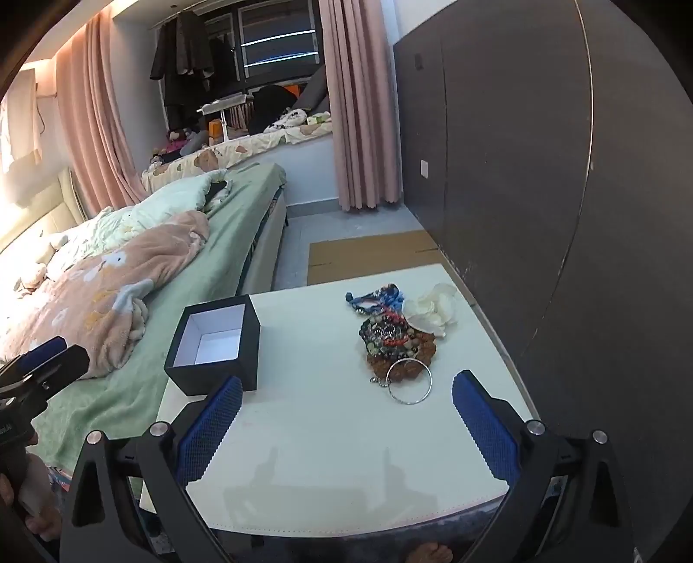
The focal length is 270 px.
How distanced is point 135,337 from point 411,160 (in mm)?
1639

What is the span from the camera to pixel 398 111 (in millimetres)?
1419

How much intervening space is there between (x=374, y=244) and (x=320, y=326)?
1116mm

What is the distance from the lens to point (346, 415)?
261 millimetres

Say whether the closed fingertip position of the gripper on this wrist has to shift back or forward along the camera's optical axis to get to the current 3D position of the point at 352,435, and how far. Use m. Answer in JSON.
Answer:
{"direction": "forward", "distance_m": 0.113}

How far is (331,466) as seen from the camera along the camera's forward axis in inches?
8.59

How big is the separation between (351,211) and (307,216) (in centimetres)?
32.0

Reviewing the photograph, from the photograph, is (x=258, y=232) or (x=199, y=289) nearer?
(x=199, y=289)

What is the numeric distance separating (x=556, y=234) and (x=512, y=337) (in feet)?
1.268

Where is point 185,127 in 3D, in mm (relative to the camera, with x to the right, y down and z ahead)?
(-1433, -1506, 1684)

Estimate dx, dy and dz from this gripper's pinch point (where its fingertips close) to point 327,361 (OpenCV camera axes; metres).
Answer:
(-0.024, 0.043, 0.191)

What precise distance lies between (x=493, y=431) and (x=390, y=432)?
19.4 cm

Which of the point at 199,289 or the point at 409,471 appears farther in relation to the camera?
the point at 199,289

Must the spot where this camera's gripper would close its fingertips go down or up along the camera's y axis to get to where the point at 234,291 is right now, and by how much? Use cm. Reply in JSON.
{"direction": "up", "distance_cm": 5.1}

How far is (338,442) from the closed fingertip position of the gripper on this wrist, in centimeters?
15.5

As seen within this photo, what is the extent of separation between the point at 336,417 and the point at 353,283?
22.9 centimetres

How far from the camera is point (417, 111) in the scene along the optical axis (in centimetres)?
116.0

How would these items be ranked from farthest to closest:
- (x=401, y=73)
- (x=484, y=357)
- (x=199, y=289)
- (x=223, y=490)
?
1. (x=401, y=73)
2. (x=199, y=289)
3. (x=484, y=357)
4. (x=223, y=490)

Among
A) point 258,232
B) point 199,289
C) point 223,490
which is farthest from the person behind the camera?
point 258,232

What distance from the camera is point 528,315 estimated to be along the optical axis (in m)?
0.655

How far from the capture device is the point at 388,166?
1.572 meters

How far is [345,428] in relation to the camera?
0.249 metres

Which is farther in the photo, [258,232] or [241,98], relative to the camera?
[241,98]

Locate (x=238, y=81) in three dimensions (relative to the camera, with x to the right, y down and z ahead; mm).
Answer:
(-1062, -2117, 1803)

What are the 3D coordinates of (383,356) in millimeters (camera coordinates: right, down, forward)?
(41, 67, 291)

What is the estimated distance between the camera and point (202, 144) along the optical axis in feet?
6.014

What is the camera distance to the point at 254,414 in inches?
10.58
